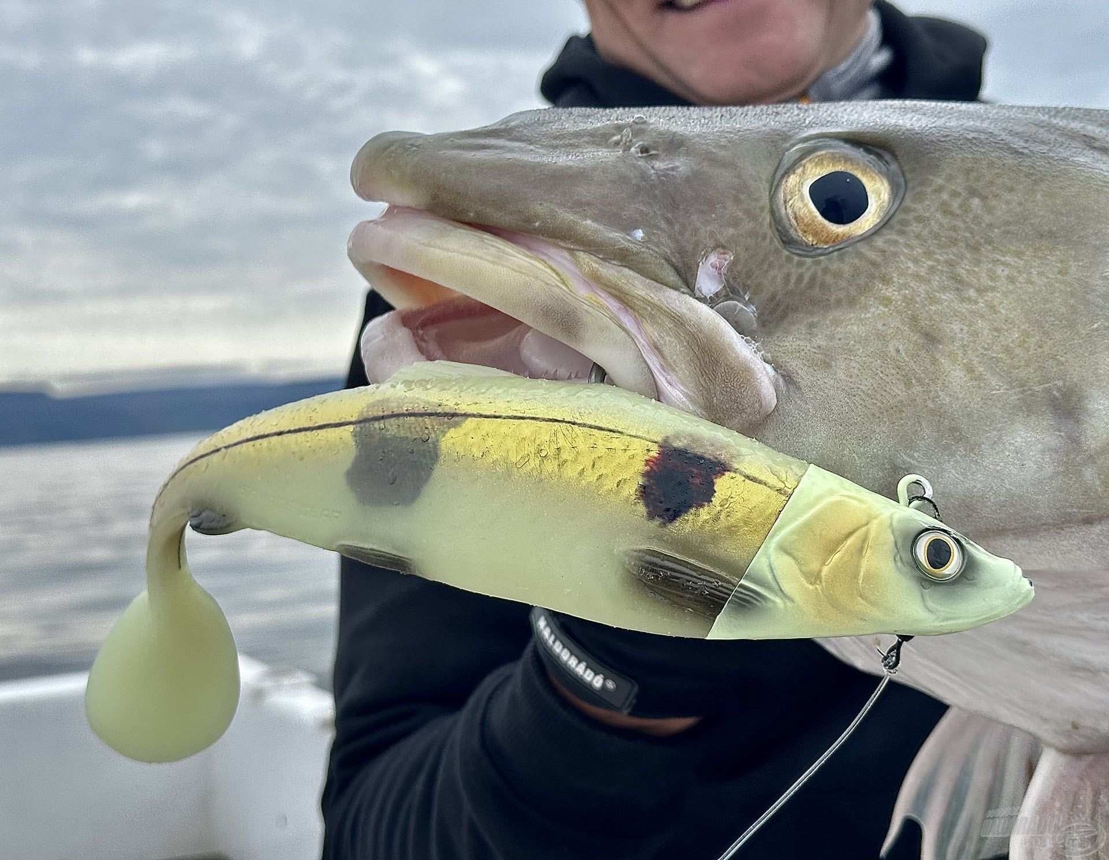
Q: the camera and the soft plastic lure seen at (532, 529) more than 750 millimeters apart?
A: no
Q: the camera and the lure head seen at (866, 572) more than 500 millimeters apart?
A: no
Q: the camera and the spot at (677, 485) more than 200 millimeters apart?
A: yes
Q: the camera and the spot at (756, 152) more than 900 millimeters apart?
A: no
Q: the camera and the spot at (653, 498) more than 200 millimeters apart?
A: yes
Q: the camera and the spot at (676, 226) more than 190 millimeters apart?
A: yes
